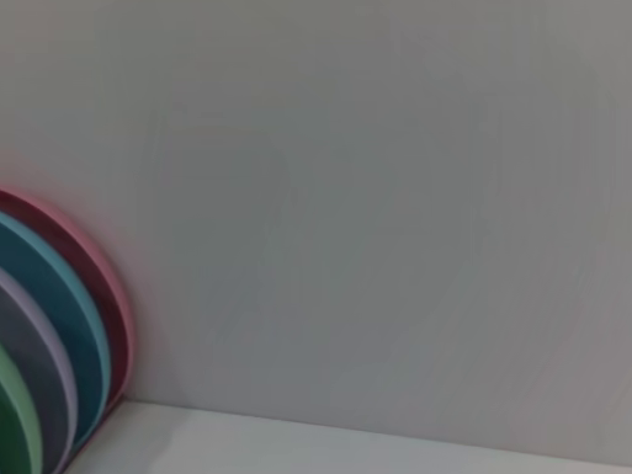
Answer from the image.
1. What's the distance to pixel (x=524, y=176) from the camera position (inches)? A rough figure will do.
Around 15 inches
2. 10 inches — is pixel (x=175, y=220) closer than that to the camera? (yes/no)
No
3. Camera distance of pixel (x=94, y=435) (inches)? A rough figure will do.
Around 22 inches
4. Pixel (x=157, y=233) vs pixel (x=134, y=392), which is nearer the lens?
Pixel (x=157, y=233)
